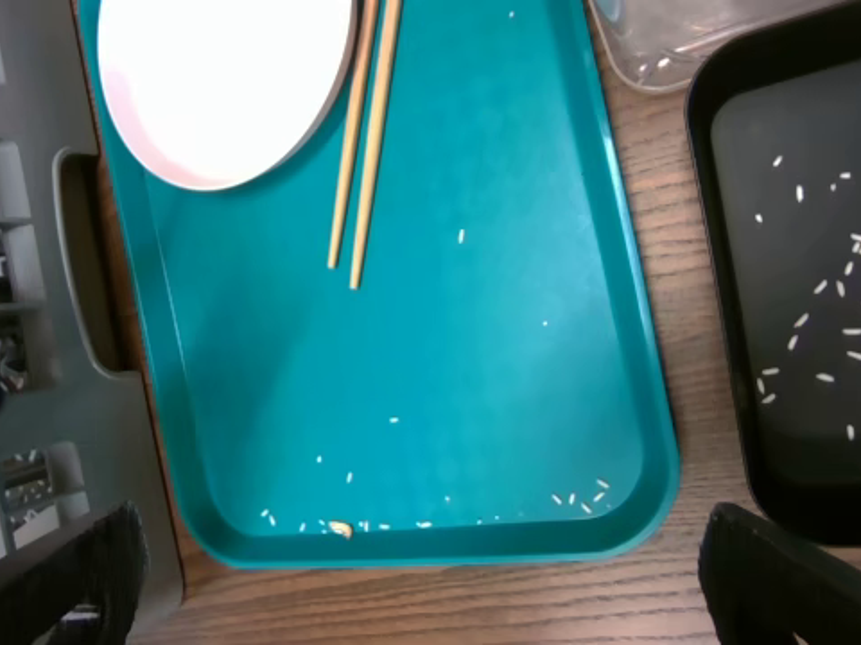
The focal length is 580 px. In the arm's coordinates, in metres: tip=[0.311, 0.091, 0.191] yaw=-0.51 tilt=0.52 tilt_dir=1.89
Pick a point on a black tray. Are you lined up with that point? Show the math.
Black tray: at (797, 90)
Where the gripper would land: (585, 363)
Gap right in the image: about 0.081 m
Gap up in the image: about 0.115 m
Image right, in the arm's axes = (cos(yaw), sin(yaw)) = (cos(-0.51), sin(-0.51)) = (0.873, -0.488)
Image up, in the arm's axes = (-sin(yaw), cos(yaw)) = (0.488, 0.873)
Move = gap right * image right + gap up * image up = 0.081 * (0.873, -0.488) + 0.115 * (0.488, 0.873) = (0.127, 0.061) m
New position = tip + move = (0.311, 0.091) + (0.127, 0.061) = (0.438, 0.152) m
Distance to move = sqrt(0.127^2 + 0.061^2) = 0.141 m
Lined up (within 0.02 m)? 0.141 >= 0.02, so no
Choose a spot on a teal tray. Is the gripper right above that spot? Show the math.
Teal tray: at (458, 384)
Where the gripper would land: (585, 363)
Gap right in the image: about -0.063 m
Gap up in the image: about -0.015 m
Image right, in the arm's axes = (cos(yaw), sin(yaw)) = (cos(-0.51), sin(-0.51)) = (0.873, -0.488)
Image up, in the arm's axes = (-sin(yaw), cos(yaw)) = (0.488, 0.873)
Move = gap right * image right + gap up * image up = -0.063 * (0.873, -0.488) + (-0.015) * (0.488, 0.873) = (-0.062, 0.018) m
New position = tip + move = (0.311, 0.091) + (-0.062, 0.018) = (0.249, 0.109) m
Distance to move = sqrt((-0.062)^2 + 0.018^2) = 0.065 m
Lined up (within 0.02 m)? 0.065 >= 0.02, so no
